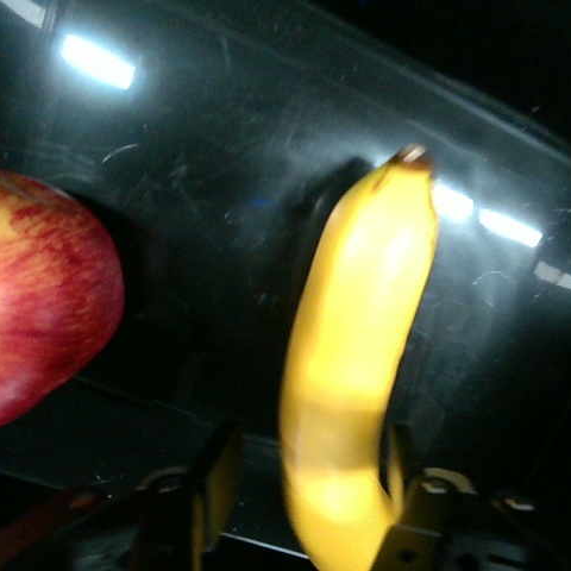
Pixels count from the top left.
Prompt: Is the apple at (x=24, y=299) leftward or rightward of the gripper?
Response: left

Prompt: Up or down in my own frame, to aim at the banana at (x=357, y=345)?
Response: up

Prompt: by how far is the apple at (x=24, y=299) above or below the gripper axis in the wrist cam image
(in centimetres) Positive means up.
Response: 6.4

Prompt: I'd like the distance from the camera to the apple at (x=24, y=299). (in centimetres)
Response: 11.5

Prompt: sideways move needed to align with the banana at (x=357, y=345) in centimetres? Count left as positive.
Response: -1.5

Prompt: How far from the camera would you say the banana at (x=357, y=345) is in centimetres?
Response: 14.4

